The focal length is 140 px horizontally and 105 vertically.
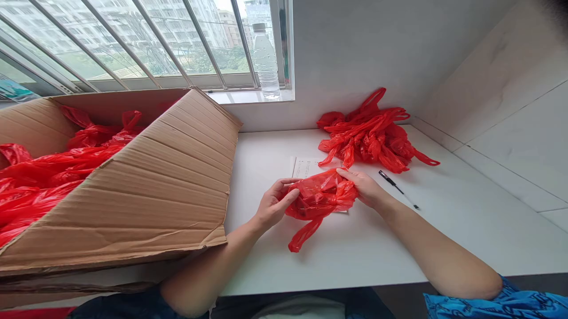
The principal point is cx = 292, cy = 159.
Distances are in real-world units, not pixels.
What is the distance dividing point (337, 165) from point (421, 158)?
0.243 meters

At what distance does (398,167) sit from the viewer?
1.255ft

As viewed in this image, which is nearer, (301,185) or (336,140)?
(301,185)

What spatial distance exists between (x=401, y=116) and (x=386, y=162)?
1.004 feet

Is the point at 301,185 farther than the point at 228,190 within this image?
No

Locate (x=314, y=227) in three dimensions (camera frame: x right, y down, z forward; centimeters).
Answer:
(4.3, 18.0, 28.0)

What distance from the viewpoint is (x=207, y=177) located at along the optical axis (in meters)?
0.289

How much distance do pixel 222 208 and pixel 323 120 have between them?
1.637 feet

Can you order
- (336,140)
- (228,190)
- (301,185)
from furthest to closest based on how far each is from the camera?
(336,140), (228,190), (301,185)

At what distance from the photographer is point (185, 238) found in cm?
20.2

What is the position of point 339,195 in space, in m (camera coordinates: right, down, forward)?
(0.091, 0.095, 0.274)

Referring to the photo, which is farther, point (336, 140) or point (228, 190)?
point (336, 140)

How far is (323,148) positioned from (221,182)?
0.332 m

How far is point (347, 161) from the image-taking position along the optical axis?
393mm

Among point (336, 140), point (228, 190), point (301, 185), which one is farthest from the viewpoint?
point (336, 140)

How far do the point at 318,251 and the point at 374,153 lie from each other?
351mm

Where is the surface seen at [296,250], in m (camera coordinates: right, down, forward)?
(0.006, 0.218, 0.253)

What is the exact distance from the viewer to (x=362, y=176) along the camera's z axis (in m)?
0.307

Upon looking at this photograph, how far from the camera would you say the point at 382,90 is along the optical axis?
486 mm

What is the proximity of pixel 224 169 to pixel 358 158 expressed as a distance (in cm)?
39.2

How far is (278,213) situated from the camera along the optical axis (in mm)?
254

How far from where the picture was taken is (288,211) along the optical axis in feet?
0.957

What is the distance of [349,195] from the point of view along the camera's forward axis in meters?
0.270
